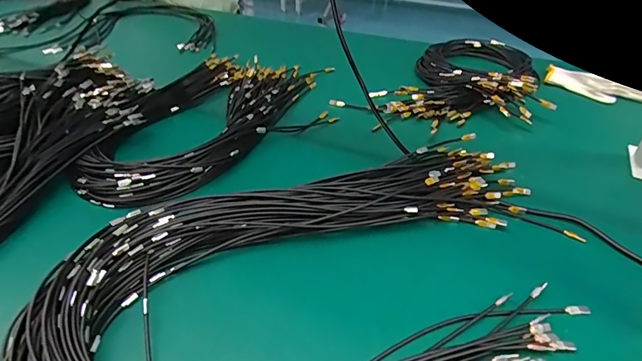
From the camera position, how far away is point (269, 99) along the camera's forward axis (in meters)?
0.79

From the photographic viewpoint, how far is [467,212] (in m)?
0.52

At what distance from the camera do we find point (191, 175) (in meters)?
0.57

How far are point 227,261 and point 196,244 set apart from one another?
0.04 m

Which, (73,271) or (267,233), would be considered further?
(267,233)

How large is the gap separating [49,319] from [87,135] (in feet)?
1.13

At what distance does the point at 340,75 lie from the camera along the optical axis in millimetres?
950

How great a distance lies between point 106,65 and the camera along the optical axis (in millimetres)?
811

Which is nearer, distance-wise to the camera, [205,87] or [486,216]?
[486,216]

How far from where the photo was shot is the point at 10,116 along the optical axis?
0.63 meters

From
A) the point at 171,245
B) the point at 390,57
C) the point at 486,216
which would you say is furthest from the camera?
the point at 390,57

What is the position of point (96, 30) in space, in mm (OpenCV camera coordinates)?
(-604, -403, 1108)

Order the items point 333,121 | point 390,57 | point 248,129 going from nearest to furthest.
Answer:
point 248,129, point 333,121, point 390,57

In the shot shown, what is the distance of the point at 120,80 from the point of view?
2.765 feet

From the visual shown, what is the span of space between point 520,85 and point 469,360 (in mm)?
506

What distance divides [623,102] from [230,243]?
79.4 cm

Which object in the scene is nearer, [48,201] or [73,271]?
[73,271]

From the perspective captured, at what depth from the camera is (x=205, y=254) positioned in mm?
471

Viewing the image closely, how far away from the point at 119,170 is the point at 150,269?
191 millimetres

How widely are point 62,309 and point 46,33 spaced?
1.11 metres

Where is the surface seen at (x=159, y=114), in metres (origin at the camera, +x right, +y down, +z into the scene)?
(-0.292, -0.119, 0.744)

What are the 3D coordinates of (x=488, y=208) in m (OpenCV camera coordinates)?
(0.217, 0.036, 0.534)

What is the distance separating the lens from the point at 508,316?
1.315 feet
